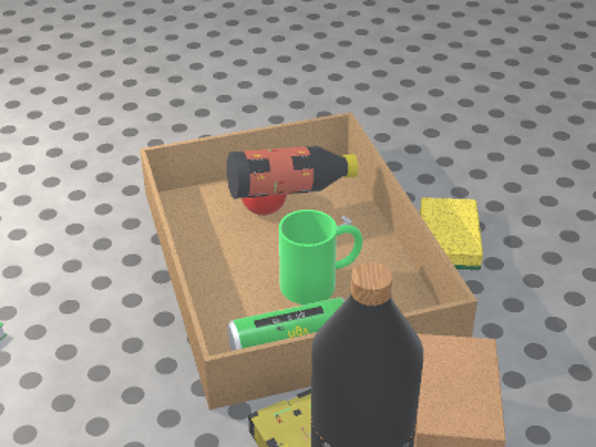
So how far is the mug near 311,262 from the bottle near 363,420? 36.0 centimeters
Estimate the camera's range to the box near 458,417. 86.7 centimeters
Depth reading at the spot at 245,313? 109.2 centimeters
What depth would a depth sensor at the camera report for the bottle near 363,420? 71.9 centimeters
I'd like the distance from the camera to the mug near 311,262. 106.1 centimeters
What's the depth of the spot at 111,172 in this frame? 132.1 centimeters
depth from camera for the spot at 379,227 121.6 centimeters
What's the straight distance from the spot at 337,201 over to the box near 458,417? 45.5 centimeters
